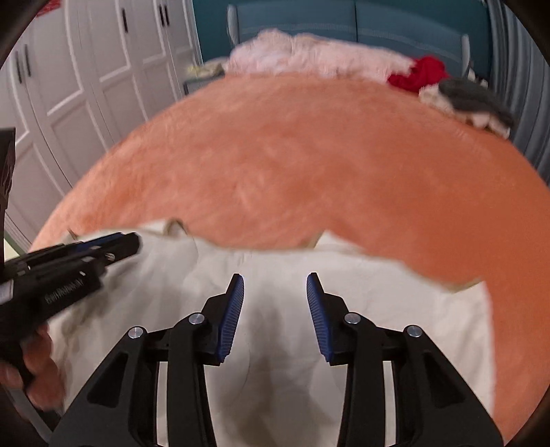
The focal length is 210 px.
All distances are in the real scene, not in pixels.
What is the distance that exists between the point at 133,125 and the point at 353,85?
1.334 metres

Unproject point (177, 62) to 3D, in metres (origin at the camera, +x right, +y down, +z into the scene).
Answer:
(-0.798, -1.335, 1.224)

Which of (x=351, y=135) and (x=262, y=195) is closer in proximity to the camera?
(x=262, y=195)

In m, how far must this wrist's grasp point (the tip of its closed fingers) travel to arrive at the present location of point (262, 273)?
0.048

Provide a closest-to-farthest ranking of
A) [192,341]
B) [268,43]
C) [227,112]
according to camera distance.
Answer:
[192,341] < [227,112] < [268,43]

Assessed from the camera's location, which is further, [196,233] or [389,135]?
[389,135]

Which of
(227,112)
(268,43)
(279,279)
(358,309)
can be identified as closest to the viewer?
(358,309)

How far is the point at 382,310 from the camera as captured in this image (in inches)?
5.62

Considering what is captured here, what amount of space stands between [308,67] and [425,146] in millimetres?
851

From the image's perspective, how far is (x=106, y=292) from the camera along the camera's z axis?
0.503 ft

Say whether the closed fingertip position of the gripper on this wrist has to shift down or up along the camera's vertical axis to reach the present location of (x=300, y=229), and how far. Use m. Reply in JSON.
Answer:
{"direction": "up", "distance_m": 0.030}

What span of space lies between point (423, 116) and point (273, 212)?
65.0 cm

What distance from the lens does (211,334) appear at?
68mm

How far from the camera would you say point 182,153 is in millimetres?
401

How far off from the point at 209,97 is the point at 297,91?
0.348 meters

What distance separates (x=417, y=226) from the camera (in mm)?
227

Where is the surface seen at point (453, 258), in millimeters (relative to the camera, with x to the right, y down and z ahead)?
(220, 43, 187)

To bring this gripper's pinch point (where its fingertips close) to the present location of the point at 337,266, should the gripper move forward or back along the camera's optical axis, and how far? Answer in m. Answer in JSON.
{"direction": "forward", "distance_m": 0.047}

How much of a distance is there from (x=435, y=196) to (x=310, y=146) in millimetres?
238

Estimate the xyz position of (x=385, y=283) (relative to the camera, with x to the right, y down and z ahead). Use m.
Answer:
(0.096, 0.051, 0.158)

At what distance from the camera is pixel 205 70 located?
4.342 ft

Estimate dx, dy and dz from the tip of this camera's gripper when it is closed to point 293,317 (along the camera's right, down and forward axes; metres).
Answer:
(0.014, 0.034, 0.020)

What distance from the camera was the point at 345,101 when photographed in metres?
0.559

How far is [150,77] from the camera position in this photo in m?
1.048

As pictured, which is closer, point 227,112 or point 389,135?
point 389,135

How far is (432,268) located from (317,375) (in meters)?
0.173

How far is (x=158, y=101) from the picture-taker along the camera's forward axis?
4.023 ft
